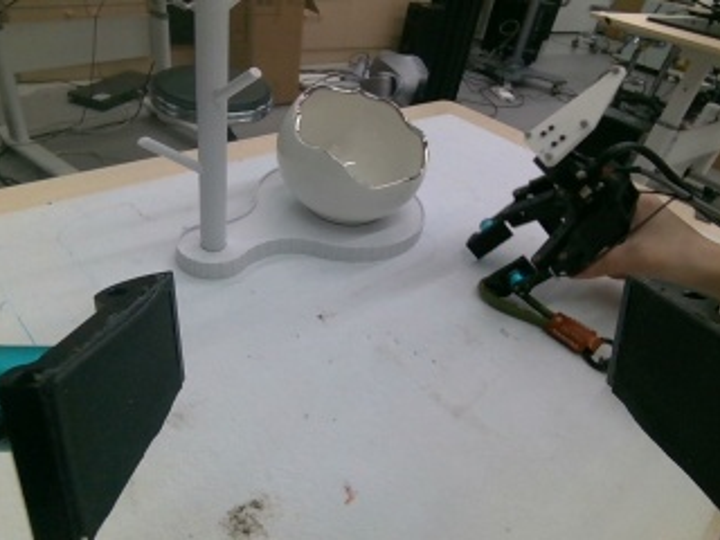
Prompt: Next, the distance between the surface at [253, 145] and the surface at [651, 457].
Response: That's roughly 0.50 m.

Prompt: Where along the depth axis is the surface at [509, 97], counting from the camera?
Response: Somewhere near 3.24 m.

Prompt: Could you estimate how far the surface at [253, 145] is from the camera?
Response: It's roughly 0.59 m from the lens.

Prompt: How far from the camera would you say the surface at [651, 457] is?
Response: 0.32 m or so.

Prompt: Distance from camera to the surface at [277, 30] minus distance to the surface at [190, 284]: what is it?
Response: The surface at [277, 30] sits 1.94 m further back.

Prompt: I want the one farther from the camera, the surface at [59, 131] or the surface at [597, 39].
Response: I'd go with the surface at [597, 39].

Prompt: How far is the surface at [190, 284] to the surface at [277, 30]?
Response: 2.28 m

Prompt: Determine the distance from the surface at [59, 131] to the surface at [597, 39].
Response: Just about 4.35 m.

